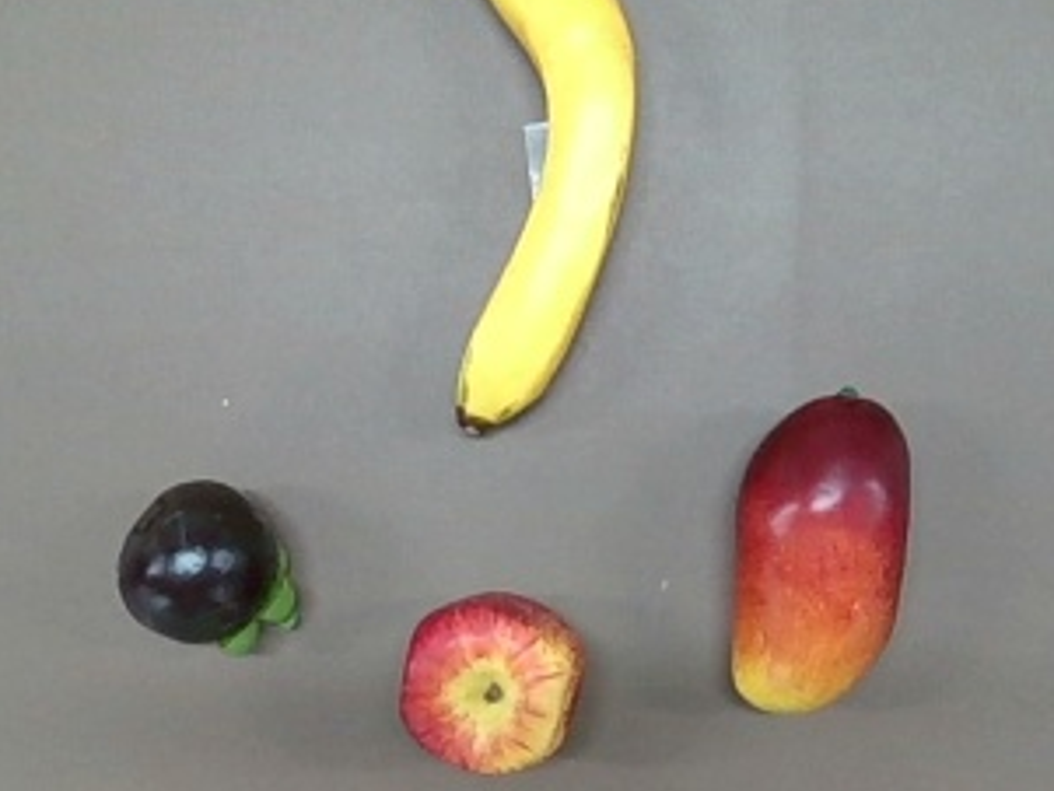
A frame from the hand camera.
the small dark purple fruit at (204, 565) width = 5.7 cm
width of the oval dark-red-and-yellow fruit at (817, 558) in scene = 6.1 cm
the oval dark-red-and-yellow fruit at (817, 558) to the small dark purple fruit at (204, 565) straight line = 22.2 cm
the oval dark-red-and-yellow fruit at (817, 558) tip-to-tip length = 11.4 cm
